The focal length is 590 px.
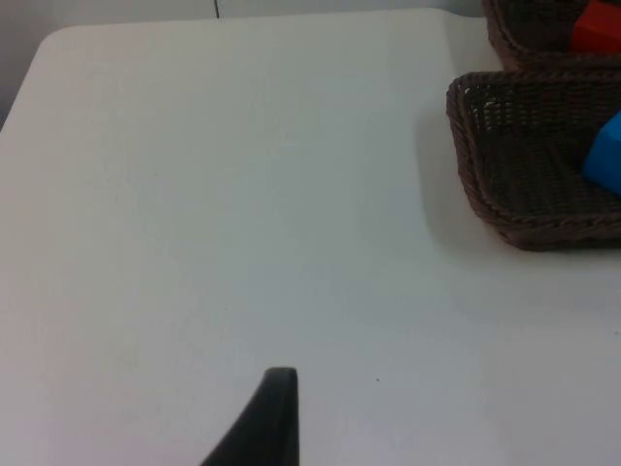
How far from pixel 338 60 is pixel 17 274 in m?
0.403

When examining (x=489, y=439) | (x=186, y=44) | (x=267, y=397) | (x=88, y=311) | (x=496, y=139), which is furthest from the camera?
(x=186, y=44)

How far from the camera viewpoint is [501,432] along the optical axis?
0.402m

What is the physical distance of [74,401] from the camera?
16.72 inches

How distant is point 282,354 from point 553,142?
0.327 meters

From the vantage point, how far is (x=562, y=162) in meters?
0.545

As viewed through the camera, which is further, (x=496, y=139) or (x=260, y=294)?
(x=496, y=139)

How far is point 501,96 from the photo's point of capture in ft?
1.821

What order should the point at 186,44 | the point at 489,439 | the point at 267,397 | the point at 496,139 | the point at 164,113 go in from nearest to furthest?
the point at 267,397 < the point at 489,439 < the point at 496,139 < the point at 164,113 < the point at 186,44

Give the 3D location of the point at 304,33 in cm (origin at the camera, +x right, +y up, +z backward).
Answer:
(-1.2, 25.2, -71.7)

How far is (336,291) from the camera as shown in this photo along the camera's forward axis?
0.478m

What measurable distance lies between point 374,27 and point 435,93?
0.468ft

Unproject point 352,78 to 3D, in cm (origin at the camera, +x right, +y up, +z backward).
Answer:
(4.2, 18.3, -65.9)

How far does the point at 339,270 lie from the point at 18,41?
1.796 feet

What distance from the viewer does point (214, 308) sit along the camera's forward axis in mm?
471

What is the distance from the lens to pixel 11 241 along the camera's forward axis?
20.52 inches

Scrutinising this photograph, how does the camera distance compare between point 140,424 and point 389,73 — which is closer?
point 140,424

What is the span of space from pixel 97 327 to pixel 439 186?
31.8 cm

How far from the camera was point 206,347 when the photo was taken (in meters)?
0.449

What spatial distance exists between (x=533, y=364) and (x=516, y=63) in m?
0.286

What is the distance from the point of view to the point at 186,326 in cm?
46.1

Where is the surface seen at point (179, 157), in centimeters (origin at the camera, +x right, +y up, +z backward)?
(-13.2, 8.4, -58.4)

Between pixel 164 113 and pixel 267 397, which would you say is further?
pixel 164 113
